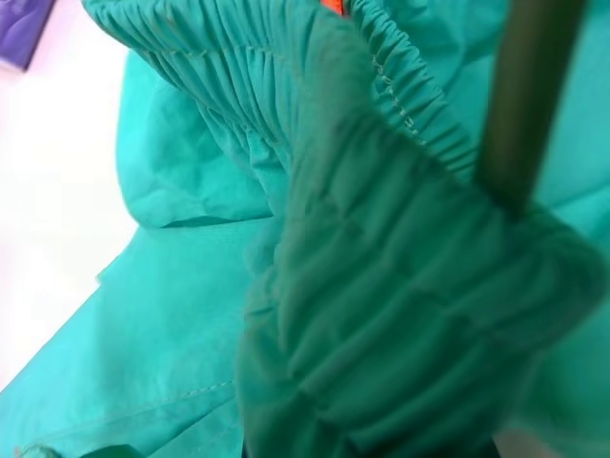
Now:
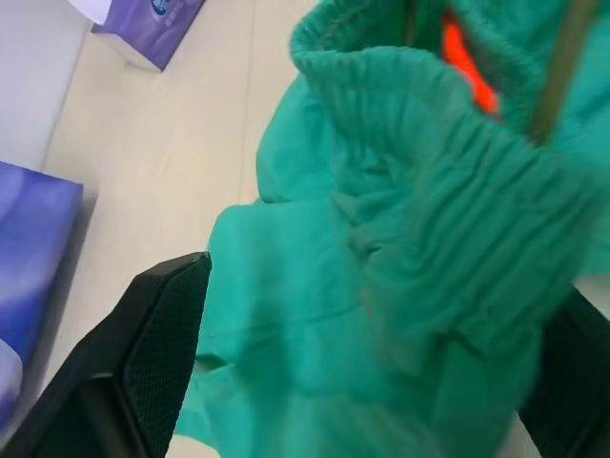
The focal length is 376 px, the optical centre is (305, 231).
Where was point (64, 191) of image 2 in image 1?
out of view
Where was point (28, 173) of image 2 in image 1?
out of view
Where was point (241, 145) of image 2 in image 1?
hidden
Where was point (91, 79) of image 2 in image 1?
out of view
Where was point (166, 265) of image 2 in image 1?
on the gripper
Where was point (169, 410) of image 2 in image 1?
on the gripper
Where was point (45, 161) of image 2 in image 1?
out of view
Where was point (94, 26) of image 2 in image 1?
out of view
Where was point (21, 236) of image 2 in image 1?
out of view
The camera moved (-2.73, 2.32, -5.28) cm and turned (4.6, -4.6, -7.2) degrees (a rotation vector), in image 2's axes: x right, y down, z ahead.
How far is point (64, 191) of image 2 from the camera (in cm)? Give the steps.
Same point in image 1: out of view, so can't triangulate
Estimated depth ≈ 36.8 cm
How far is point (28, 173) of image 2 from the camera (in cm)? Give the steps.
Same point in image 1: out of view, so can't triangulate
Estimated depth ≈ 35.2 cm
